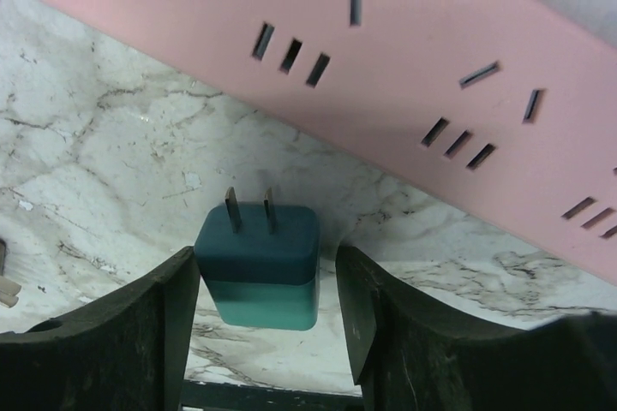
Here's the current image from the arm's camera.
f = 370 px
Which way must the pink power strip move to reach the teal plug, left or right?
Left

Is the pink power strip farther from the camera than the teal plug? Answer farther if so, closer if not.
Closer

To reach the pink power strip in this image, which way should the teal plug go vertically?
Up

